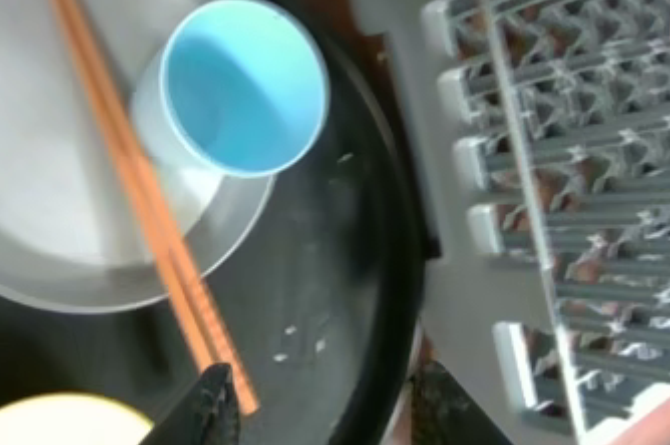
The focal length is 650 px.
From the end effector fingertips to the blue cup it is 25 cm.
